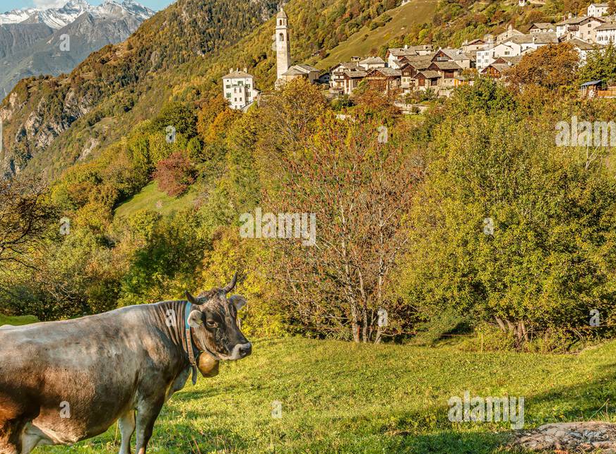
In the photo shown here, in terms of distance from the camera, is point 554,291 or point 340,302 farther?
point 340,302

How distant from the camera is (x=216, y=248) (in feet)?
175

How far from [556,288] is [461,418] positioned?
21930 mm

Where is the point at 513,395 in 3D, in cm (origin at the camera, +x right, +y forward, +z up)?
(765, 2034, -629)

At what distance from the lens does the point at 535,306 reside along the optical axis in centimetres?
3472

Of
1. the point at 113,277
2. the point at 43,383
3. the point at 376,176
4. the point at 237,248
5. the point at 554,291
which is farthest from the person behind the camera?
the point at 113,277

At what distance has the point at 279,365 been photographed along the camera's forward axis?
93.4ft

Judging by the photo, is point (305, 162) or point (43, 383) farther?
point (305, 162)

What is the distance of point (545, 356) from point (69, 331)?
1102 inches

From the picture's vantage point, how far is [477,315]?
3811 centimetres

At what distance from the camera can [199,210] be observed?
260 feet

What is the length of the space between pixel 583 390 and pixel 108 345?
57.0ft

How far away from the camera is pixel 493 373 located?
2555 centimetres

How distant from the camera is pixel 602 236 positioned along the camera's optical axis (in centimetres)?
3836

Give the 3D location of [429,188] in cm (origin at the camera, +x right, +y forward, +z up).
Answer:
(916, 4203, 286)

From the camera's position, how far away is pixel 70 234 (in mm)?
77172

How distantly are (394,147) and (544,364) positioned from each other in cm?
2891

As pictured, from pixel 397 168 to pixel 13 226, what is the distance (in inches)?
1279

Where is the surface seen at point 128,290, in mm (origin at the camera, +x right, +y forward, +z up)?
(-18514, 54678, -6561)

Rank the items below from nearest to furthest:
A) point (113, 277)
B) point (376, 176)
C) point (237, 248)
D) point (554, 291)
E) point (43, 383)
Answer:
point (43, 383)
point (554, 291)
point (376, 176)
point (237, 248)
point (113, 277)

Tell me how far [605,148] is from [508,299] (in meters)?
30.4

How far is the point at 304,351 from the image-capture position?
3100 cm

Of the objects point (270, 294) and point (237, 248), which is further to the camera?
point (237, 248)
